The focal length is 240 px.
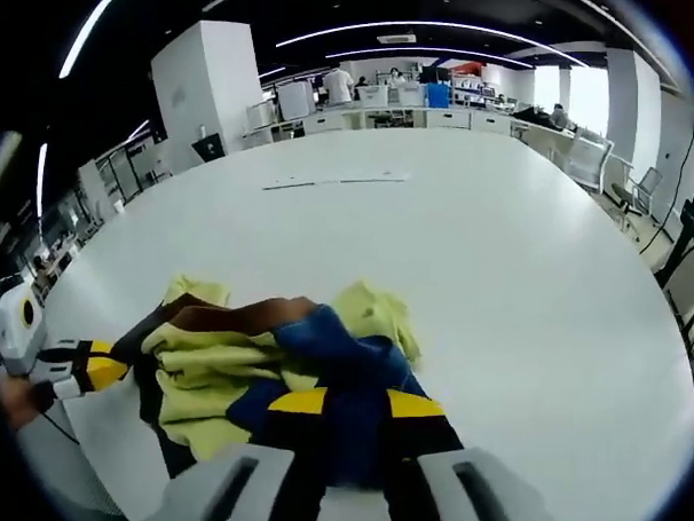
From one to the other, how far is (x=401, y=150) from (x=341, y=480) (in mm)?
610

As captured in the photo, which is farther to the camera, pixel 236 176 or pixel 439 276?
pixel 236 176

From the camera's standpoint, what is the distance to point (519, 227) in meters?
0.248

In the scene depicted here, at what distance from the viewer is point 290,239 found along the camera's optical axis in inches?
11.66

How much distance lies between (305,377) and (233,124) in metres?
3.056

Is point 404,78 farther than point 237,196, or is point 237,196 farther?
point 404,78

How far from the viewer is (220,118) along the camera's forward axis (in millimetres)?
2107

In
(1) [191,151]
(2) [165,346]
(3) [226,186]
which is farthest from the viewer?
(1) [191,151]

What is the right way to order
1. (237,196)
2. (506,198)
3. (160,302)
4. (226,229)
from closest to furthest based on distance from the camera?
1. (160,302)
2. (506,198)
3. (226,229)
4. (237,196)

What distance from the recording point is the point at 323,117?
2.005 meters

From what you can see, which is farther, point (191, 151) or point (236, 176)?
point (191, 151)

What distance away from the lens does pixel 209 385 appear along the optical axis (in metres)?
0.136

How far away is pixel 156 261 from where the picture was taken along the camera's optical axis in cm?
33.7

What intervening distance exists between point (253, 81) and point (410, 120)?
2.695 metres

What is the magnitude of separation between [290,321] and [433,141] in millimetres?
657

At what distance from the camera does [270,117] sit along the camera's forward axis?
86.23 inches

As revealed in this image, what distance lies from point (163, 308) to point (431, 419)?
227 mm

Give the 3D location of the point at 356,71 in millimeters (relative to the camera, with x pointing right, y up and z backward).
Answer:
(201, 4562, -4481)

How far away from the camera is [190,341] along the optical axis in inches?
5.46

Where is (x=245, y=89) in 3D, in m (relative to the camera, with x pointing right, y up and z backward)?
(-1.316, 2.247, -2.358)

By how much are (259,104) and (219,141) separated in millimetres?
599

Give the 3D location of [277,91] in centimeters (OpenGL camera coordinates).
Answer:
(-69.4, 170.9, -190.7)

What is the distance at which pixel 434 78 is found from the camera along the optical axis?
155.73 inches
